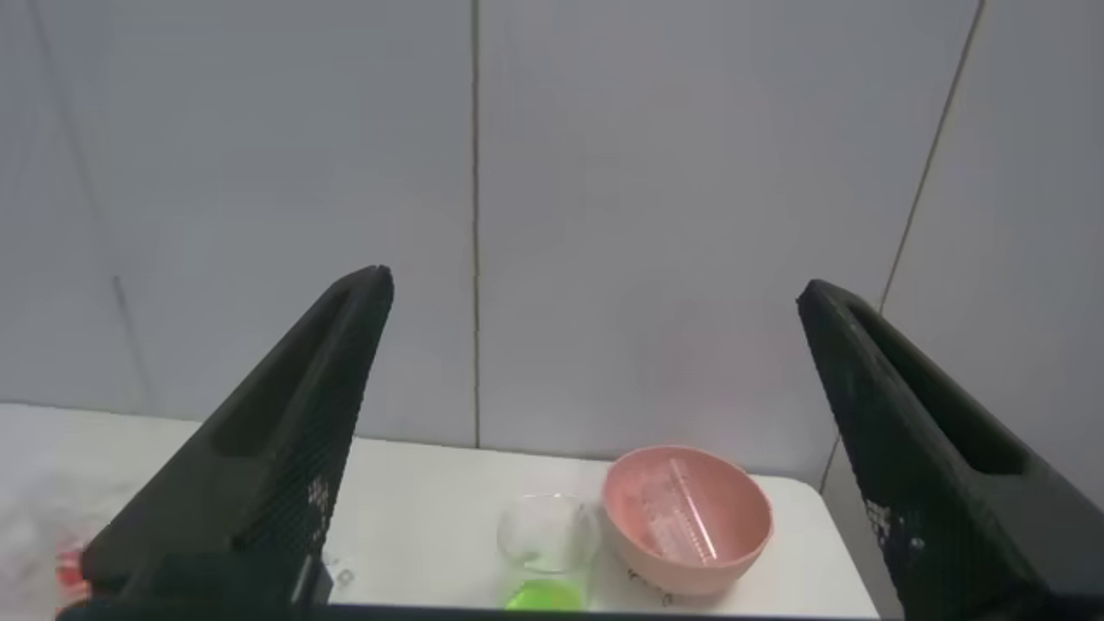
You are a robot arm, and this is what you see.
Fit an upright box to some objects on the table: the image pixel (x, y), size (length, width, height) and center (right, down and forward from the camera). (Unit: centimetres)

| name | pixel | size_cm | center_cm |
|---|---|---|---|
| pink bowl | [737, 513] | [14.4, 14.1, 7.6] | [12.1, 20.2, 50.5] |

